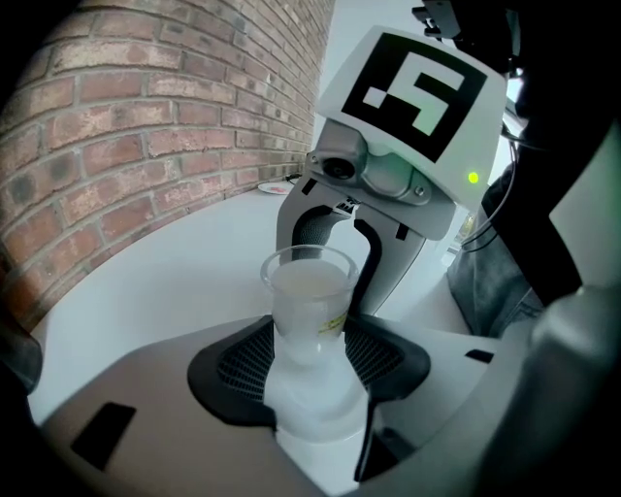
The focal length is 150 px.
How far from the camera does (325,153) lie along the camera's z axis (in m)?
0.084

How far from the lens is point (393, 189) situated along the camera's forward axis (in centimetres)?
8.7

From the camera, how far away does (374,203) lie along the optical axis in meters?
0.103

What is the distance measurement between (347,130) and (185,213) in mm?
383

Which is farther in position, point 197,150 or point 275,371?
point 197,150

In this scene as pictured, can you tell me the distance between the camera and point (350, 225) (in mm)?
367

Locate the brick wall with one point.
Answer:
(146, 127)

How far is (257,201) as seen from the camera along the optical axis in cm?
41.0

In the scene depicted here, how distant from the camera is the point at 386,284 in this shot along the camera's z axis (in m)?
0.108

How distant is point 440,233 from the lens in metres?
0.089

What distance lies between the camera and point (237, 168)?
396 millimetres

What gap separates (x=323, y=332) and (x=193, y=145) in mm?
418

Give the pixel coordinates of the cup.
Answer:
(308,291)

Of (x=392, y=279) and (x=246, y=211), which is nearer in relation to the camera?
(x=392, y=279)

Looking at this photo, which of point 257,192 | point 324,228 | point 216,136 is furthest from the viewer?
point 257,192

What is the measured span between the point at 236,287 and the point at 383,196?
183 millimetres

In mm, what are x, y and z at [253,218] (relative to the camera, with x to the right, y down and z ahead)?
(-127, -60, 318)

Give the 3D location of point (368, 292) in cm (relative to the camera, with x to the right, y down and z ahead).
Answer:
(4.8, 3.9, 11.3)

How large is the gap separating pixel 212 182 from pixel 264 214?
0.175m
